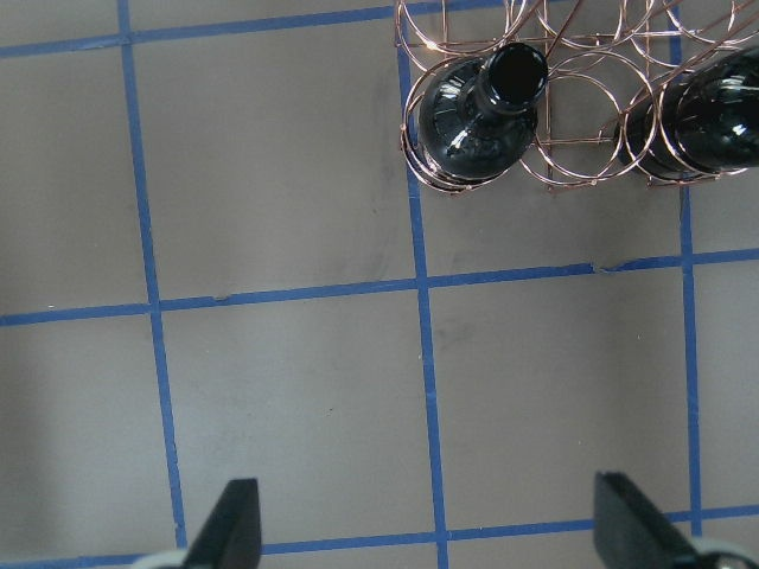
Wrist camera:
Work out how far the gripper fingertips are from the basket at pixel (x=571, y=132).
approximately 0.401 m

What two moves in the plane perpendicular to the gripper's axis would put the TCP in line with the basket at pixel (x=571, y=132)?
0.152 m right, 0.162 m up

